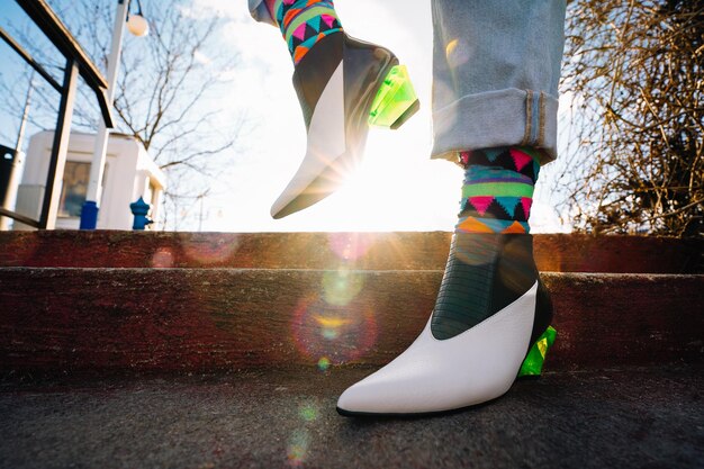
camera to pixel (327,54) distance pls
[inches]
26.1 in, roughly.

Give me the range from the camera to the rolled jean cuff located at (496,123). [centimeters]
I'd estimate 53.3 cm.

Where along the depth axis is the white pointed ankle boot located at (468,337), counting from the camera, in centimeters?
I'd estimate 53.5 cm.

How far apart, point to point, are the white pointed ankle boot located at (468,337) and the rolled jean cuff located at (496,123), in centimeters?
My estimate is 24.9 cm.

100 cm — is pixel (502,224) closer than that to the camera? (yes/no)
yes

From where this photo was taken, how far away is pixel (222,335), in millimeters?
About 667 mm.

